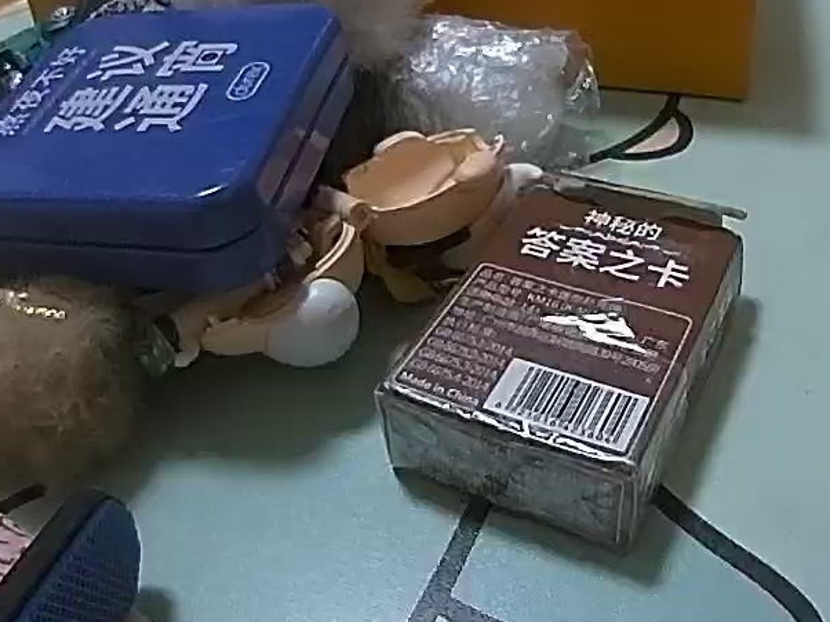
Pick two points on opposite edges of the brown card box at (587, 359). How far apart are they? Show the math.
True size ≈ 4.2 cm
Opposite edges: (448, 295), (687, 405)
Size in the image = √((687 − 448)² + (405 − 295)²) = 263 px
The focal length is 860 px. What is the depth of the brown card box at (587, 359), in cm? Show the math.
Distance = focal length × true size / size in the image = 860 × 4.2 / 263 = 13.7 cm
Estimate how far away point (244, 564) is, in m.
0.122
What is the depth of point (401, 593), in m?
0.118
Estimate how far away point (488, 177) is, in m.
0.154
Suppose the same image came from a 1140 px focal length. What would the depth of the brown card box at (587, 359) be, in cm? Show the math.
Distance = focal length × true size / size in the image = 1140 × 4.2 / 263 = 18.2 cm
